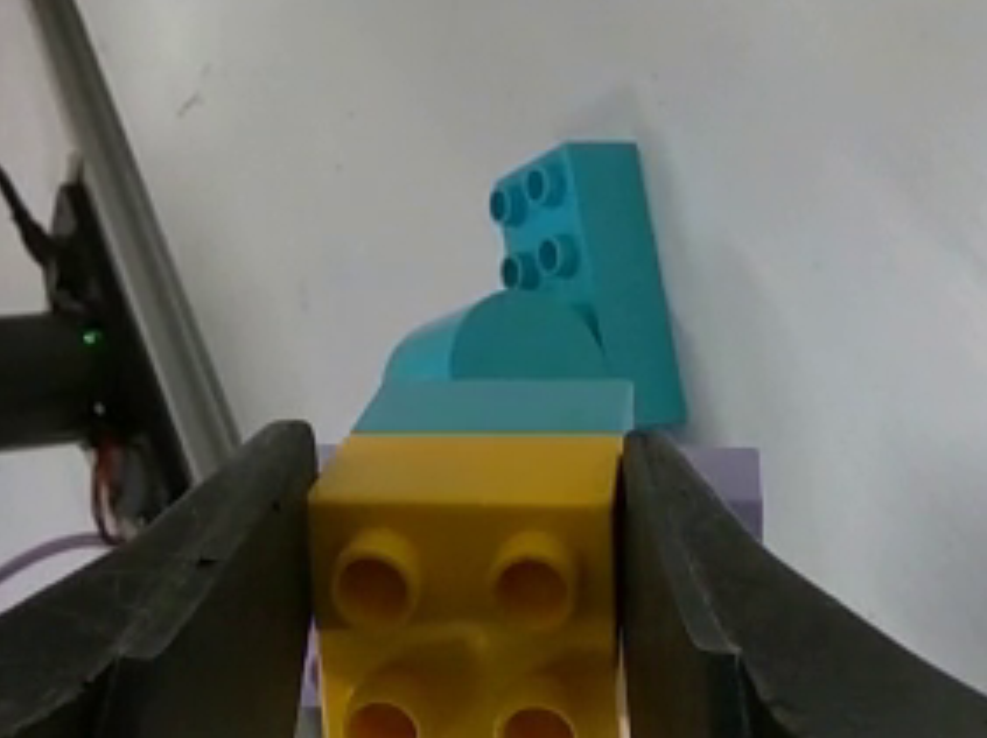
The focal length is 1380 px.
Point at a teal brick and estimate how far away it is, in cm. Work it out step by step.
Location: (477, 403)
Opposite edges: (372, 405), (631, 405)
Apparent size = 631 − 372 = 259 px
True size ≈ 3.0 cm
Distance from the camera = focal length × true size / apparent size = 1380 × 3.0 / 259 = 16.0 cm
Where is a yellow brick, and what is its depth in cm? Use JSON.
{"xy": [463, 550], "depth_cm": 13.5}
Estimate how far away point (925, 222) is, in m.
0.241
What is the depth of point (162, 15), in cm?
57.7
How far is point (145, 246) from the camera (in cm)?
60.9
